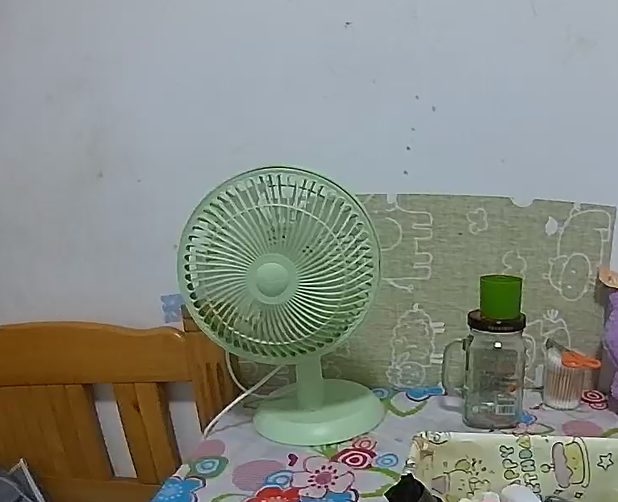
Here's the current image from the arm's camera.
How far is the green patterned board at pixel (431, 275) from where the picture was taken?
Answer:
72 cm.
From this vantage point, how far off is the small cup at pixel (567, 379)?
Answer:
60 cm.
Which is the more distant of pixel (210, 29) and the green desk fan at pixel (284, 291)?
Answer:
Pixel (210, 29).
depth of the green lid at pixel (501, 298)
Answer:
57 cm.
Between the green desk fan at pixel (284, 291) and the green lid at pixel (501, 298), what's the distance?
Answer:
25 cm.
